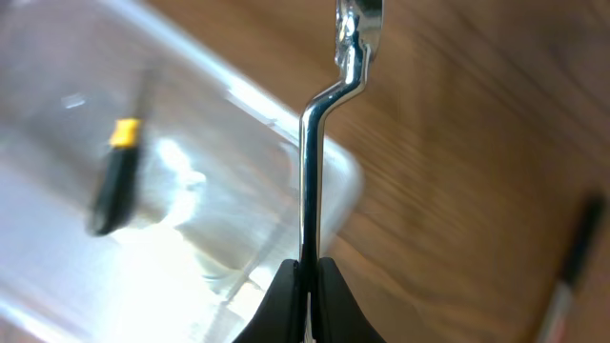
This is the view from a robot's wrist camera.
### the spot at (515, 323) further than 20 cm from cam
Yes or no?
yes

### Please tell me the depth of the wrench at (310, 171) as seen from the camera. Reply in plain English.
Roughly 8.7 cm.

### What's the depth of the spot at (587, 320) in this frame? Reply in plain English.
About 27.5 cm from the camera.

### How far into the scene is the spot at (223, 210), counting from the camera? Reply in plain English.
Looks like 27.0 cm.

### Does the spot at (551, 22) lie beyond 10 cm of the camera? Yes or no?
yes

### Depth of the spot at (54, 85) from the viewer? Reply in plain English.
Maybe 26.1 cm.

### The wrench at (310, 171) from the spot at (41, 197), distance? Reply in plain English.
About 29.7 cm, straight-line.

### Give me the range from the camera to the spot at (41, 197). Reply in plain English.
It's roughly 27.0 cm from the lens.

